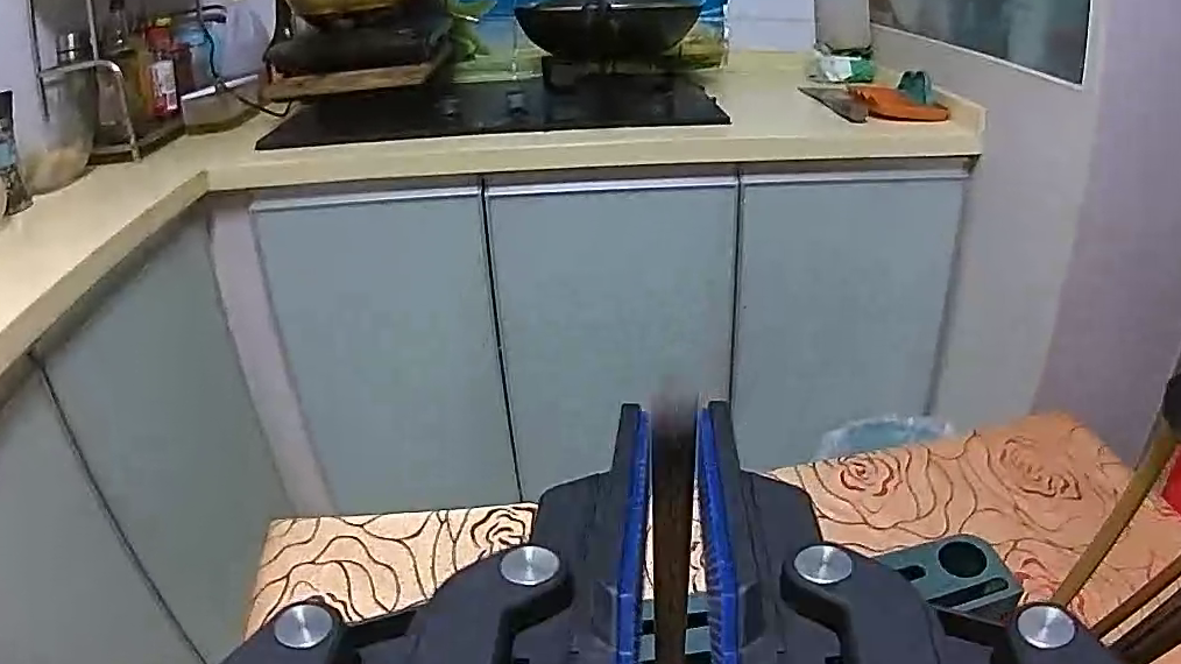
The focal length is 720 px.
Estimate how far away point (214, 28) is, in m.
1.200
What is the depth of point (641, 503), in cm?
9.7
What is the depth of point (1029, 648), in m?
0.061
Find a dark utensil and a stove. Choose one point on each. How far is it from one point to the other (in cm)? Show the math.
Dark utensil: at (622, 23), depth ≈ 105.9 cm
Stove: at (558, 101), depth ≈ 116.3 cm
Offset across the image ≈ 15.0 cm
Depth offset = 116.3 - 105.9 = 10.4 cm
Distance = √(offset across the image² + depth offset²) = √(15.0² + 10.4²) = 18.3 cm
